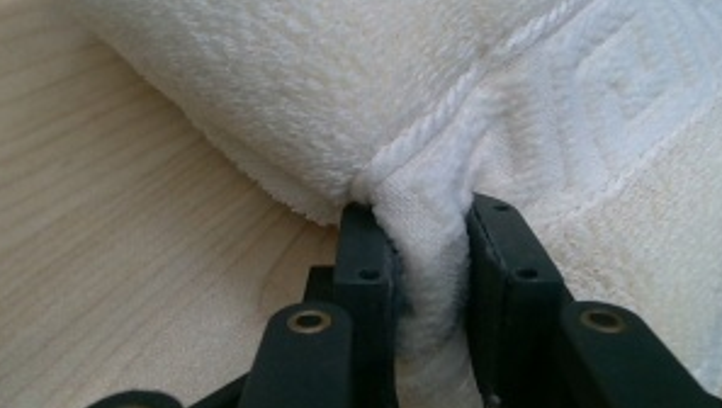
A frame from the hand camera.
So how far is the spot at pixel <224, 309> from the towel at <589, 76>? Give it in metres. 0.100 m.
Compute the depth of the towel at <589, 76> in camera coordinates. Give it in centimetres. 12.2 cm.
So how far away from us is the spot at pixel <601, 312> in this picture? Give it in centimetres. 7.0 cm.
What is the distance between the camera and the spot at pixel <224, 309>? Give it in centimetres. 12.0 cm.
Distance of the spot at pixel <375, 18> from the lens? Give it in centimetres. 9.4 cm.
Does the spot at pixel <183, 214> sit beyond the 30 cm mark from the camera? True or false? False.
